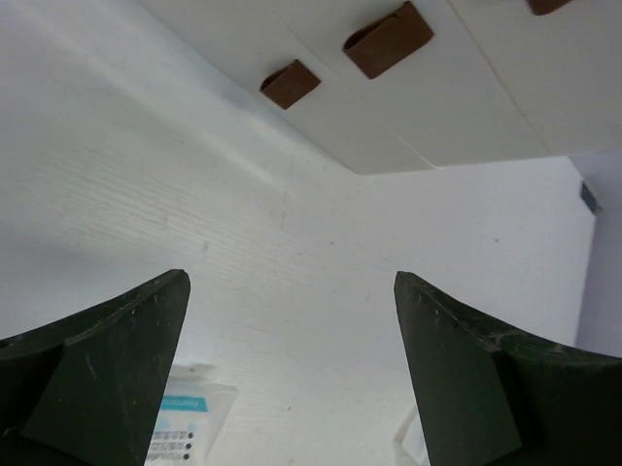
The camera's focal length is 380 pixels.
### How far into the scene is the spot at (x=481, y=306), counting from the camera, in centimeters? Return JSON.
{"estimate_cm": 46.8}

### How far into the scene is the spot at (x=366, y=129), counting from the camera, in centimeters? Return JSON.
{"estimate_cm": 25.6}

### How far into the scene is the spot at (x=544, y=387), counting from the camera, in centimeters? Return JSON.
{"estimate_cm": 5.8}

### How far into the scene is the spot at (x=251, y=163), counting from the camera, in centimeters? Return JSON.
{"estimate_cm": 26.5}

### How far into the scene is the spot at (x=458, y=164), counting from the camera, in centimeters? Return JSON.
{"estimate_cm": 26.4}

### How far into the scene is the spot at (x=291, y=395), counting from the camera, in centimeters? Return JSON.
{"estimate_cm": 30.1}

